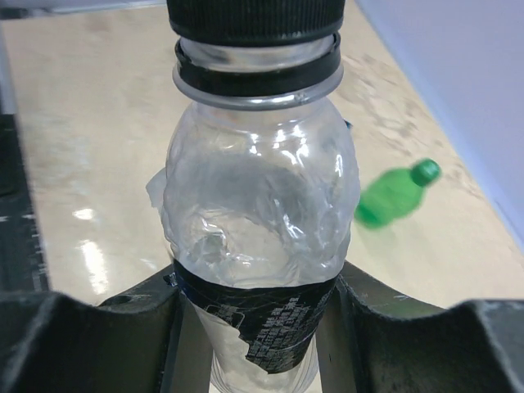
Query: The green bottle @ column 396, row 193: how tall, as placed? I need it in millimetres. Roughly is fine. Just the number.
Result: 159
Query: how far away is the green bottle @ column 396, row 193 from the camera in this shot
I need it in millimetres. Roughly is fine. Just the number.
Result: 419
